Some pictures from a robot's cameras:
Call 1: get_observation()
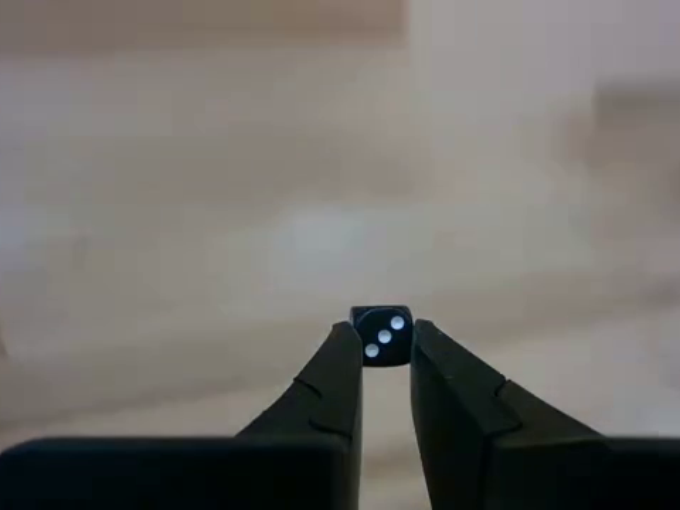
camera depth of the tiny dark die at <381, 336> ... 0.10 m
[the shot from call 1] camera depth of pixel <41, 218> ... 0.17 m
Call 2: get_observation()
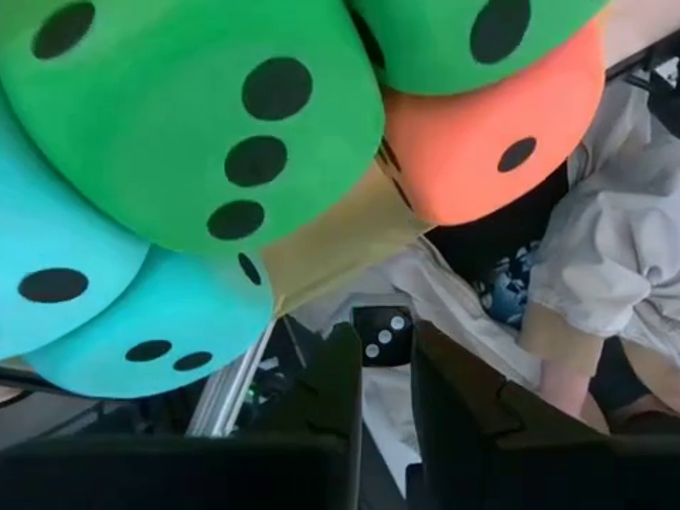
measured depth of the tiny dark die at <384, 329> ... 0.10 m
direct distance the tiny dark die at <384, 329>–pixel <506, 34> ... 0.08 m
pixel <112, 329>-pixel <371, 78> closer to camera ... Pixel <371, 78>
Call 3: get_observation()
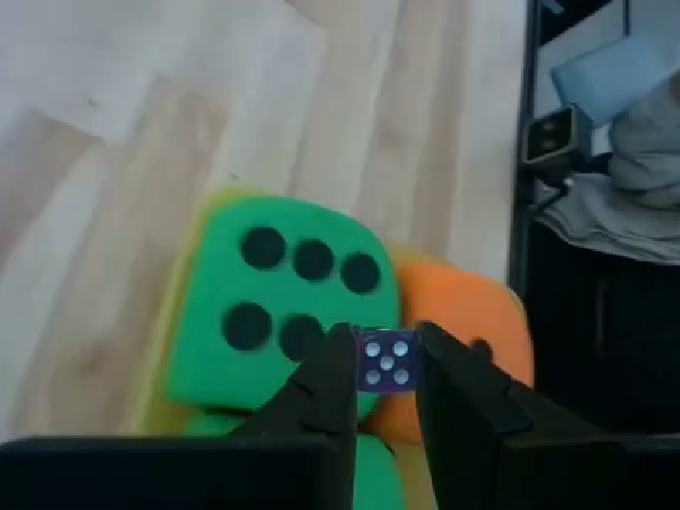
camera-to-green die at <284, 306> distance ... 0.16 m
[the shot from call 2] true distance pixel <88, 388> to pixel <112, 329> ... 0.04 m
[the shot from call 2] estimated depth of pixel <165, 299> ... 0.16 m
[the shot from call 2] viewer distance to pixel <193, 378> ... 0.22 m
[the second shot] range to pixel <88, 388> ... 0.19 m
